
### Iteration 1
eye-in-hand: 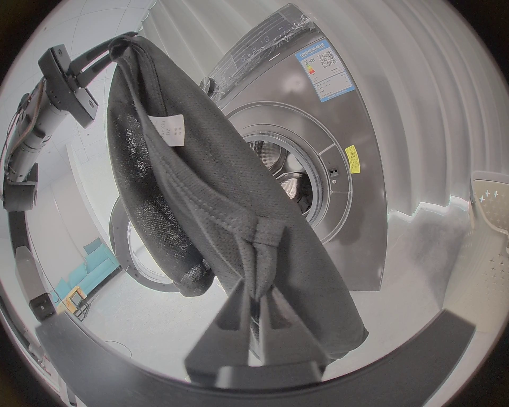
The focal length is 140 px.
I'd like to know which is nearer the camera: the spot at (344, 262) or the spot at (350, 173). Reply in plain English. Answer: The nearer one is the spot at (350, 173).
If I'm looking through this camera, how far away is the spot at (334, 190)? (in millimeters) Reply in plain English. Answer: 279 mm from the camera.

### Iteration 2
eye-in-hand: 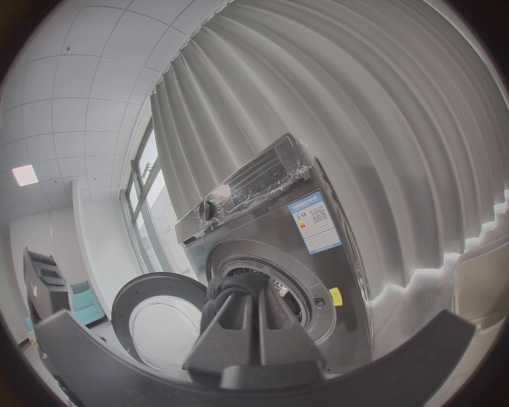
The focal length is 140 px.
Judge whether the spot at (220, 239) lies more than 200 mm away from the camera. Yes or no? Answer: yes
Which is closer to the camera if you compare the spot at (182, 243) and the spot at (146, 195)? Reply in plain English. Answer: The spot at (182, 243) is nearer the lens.

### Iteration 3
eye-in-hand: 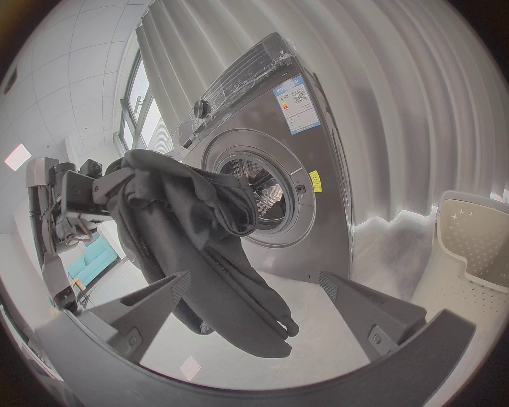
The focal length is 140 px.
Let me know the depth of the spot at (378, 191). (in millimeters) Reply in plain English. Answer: 589 mm from the camera.

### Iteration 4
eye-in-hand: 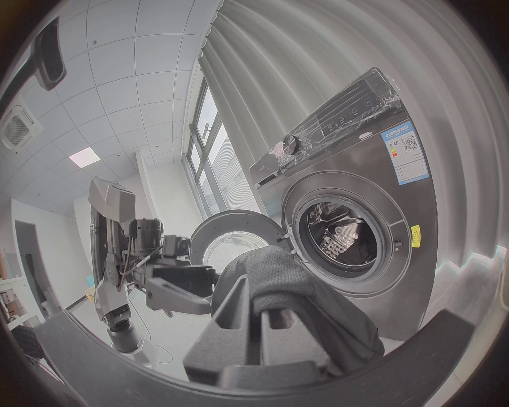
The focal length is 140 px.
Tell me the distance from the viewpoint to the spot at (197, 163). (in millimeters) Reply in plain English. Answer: Close to 3439 mm.

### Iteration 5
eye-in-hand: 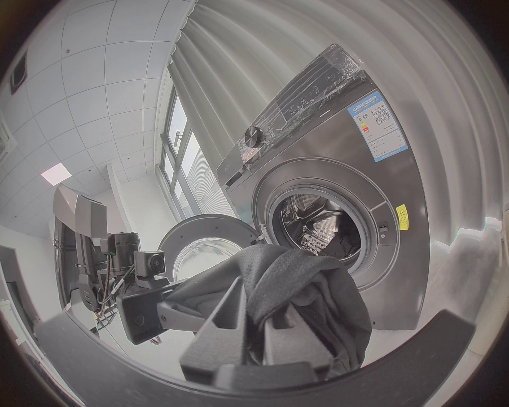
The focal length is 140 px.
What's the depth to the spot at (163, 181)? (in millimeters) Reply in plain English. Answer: Estimated at 3480 mm.
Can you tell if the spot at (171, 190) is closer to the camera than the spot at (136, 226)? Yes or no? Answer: no
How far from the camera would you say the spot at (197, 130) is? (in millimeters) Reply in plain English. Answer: Depth: 1220 mm.
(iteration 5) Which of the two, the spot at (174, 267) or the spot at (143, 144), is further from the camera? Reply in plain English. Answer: Probably the spot at (143, 144).
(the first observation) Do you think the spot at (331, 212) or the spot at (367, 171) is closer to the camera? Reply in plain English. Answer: The spot at (367, 171), by the look of it.
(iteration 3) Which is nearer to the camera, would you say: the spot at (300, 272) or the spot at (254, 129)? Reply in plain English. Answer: The closer one is the spot at (254, 129).
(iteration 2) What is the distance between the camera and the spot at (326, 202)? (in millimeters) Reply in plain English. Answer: It's about 229 mm away.
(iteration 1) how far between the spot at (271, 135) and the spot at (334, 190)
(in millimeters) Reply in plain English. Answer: Roughly 189 mm in a straight line.
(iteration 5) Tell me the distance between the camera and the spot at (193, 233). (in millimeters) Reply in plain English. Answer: The depth is 449 mm.
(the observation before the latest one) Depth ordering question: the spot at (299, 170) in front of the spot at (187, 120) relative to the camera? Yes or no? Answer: yes
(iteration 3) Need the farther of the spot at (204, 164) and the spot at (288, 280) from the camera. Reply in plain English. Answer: The spot at (288, 280), I'd say.
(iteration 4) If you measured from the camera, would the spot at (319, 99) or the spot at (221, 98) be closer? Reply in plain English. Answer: Going with the spot at (319, 99).
